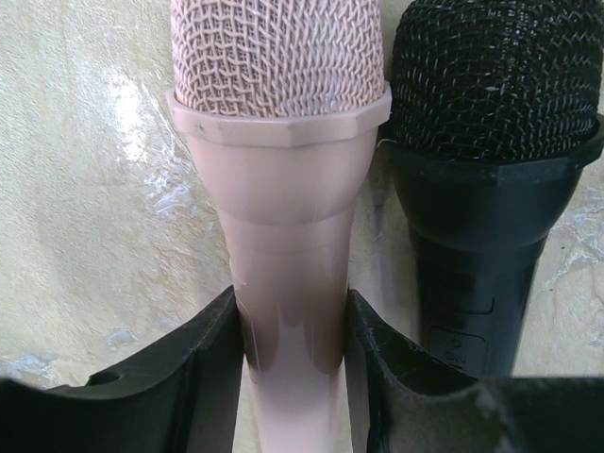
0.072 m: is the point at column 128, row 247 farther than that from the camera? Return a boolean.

True

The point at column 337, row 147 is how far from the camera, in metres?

Somewhere near 0.088 m.

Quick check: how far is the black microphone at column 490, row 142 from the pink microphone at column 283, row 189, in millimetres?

Roughly 44 mm.

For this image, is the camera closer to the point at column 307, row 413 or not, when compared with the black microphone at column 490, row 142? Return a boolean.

False

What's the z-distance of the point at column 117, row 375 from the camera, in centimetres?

That's 7.6 cm.

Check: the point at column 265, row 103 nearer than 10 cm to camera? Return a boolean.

True

